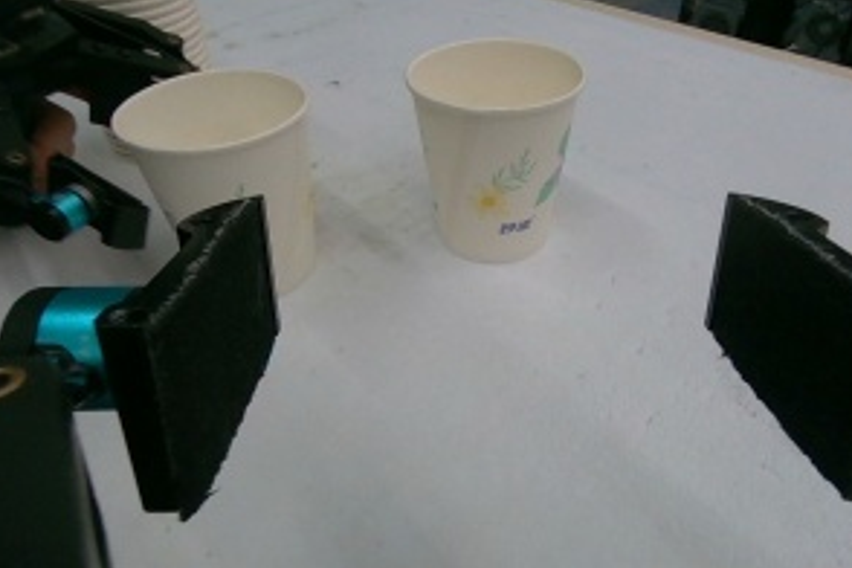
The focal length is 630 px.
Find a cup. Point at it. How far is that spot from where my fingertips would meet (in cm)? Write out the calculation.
Where the fingertips would meet: at (492, 305), depth ≈ 11.2 cm
Cup: at (497, 88), depth ≈ 28.7 cm
Forward = object depth − fingertip depth = 28.7 − 11.2 = 17.5 cm
Right of the fingertips ≈ 1.6 cm
Down from the fingertips ≈ -8.9 cm
Distance = √(forward² + right² + down²) = √(17.5² + 1.6² + (-8.9)²) = 19.7 cm
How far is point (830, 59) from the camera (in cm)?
154.5
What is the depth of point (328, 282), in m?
0.281
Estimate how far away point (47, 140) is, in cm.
27.3
